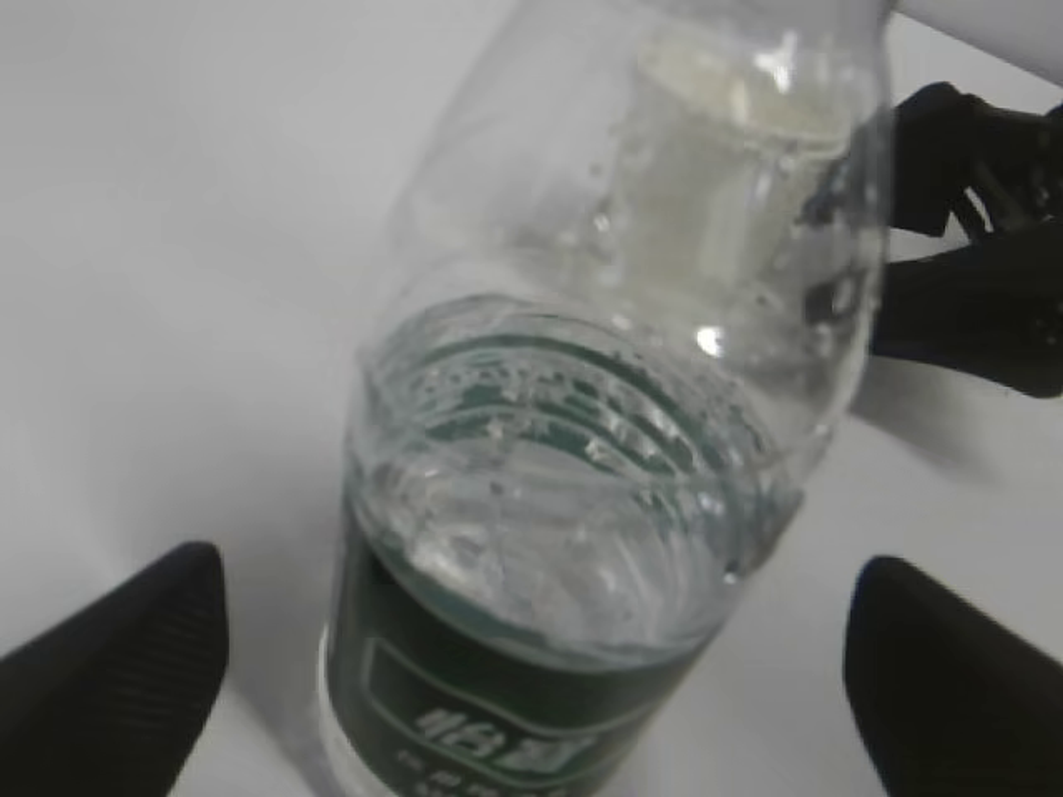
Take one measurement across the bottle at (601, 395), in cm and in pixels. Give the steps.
Actual span ≈ 14.6 cm
Edges: (357, 361), (831, 428)
Span in the image = sqrt((831 - 357)^2 + (428 - 361)^2) = 479 px
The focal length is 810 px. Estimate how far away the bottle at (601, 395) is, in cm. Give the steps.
Distance = focal length * actual span / span in the image = 810 * 14.6 / 479 = 24.7 cm
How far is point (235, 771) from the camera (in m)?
0.15
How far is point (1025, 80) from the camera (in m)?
0.60
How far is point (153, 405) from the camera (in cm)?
20.6
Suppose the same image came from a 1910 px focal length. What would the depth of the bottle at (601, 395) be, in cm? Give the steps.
Distance = focal length * actual span / span in the image = 1910 * 14.6 / 479 = 58.2 cm
